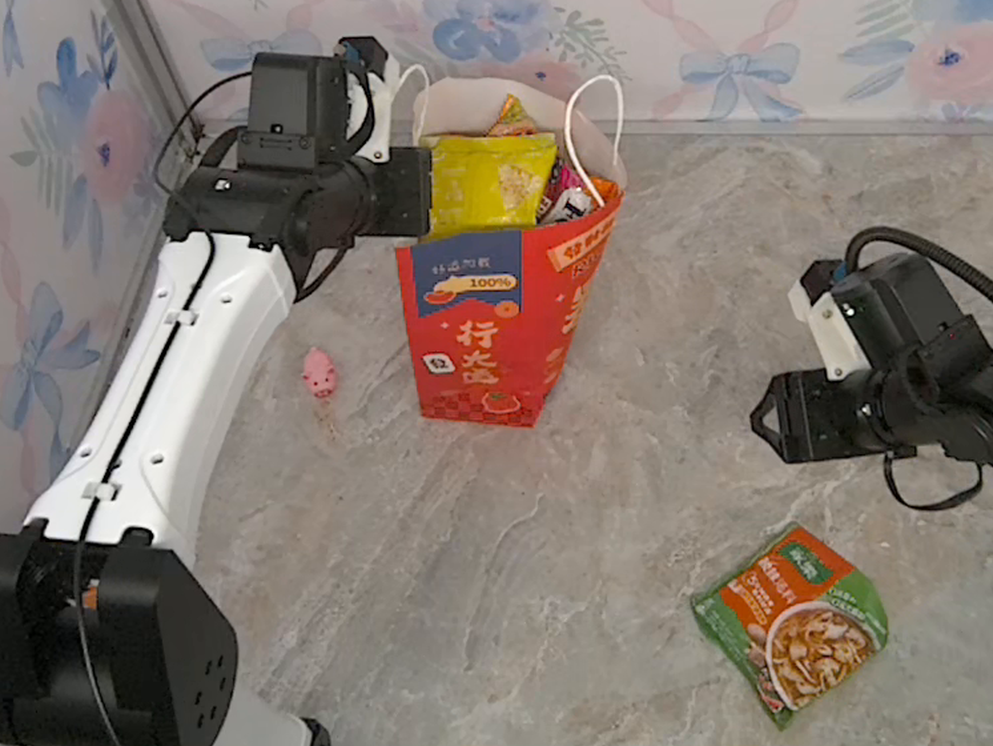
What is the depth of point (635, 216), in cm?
114.6
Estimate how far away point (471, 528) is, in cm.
91.3
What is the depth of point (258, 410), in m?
0.993
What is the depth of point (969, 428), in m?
0.569
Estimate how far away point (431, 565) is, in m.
0.889
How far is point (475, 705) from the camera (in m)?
0.817
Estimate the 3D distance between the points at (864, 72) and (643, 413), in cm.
51.9
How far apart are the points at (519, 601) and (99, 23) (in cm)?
75.7
